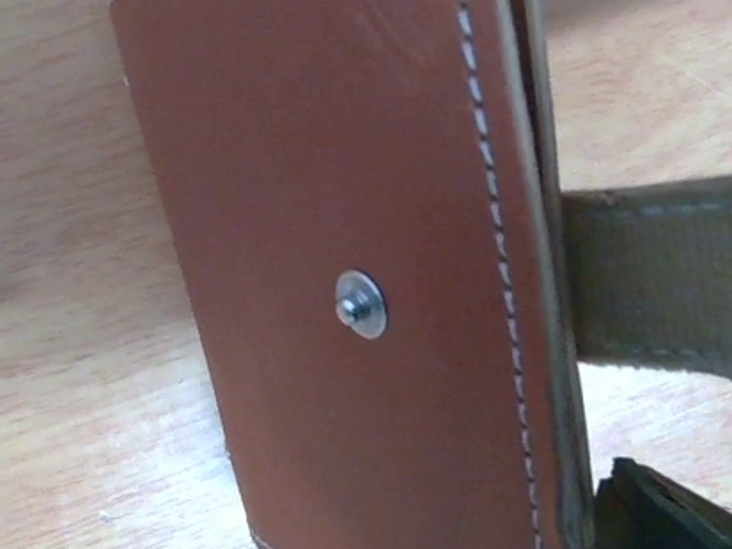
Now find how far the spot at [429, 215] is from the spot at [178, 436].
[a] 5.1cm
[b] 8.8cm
[b] 8.8cm
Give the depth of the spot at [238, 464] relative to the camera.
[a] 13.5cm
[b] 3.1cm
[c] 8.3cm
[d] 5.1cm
[a] 13.5cm
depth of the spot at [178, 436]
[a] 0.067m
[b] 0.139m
[b] 0.139m
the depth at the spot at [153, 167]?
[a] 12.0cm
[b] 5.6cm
[a] 12.0cm
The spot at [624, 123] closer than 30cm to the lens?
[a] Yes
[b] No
[a] Yes
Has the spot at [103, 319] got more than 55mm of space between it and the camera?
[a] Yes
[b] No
[a] Yes
